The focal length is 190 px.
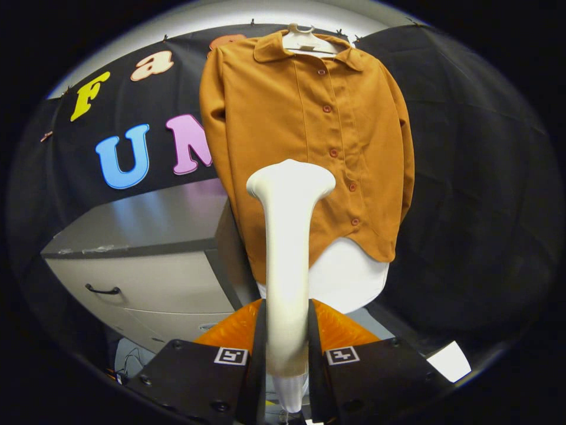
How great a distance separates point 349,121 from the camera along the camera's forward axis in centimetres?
31.7

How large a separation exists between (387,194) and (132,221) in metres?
0.525

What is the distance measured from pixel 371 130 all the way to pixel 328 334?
399 mm

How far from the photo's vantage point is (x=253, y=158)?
314mm

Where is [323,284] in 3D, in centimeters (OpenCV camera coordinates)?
(9.5, 19.3, 41.8)

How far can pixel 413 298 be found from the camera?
29.04 inches

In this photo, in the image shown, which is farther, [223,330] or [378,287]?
[378,287]

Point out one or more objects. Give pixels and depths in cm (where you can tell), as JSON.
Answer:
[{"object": "dark handle", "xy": [102, 290]}, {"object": "orange shirt", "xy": [296, 147], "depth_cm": 32.1}, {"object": "white hanger", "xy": [309, 40]}, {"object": "grey drawer cabinet", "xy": [142, 260], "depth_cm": 21.0}]

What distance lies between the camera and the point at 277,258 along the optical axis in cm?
13.2

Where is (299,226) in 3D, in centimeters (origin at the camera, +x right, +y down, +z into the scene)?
(1.3, 1.2, 14.3)

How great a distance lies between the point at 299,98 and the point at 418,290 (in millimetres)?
1015

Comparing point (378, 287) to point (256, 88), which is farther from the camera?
point (378, 287)

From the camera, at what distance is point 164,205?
335mm

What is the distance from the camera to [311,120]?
30.8 cm

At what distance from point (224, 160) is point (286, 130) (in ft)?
0.394

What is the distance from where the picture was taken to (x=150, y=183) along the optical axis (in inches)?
29.29

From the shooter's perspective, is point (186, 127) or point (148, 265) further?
point (186, 127)

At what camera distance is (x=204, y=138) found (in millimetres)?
757
